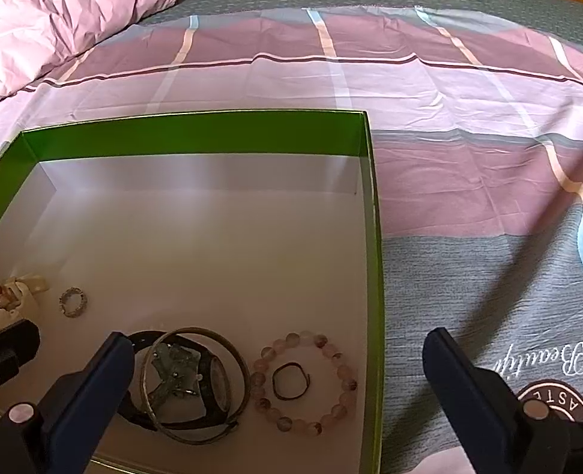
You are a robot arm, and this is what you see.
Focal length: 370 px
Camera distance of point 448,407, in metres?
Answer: Close to 0.085 metres.
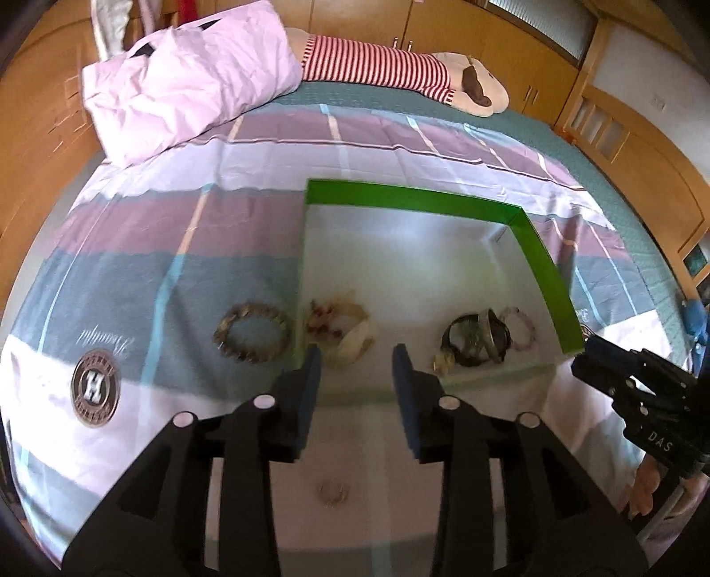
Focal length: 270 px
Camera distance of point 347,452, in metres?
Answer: Close to 0.193 metres.
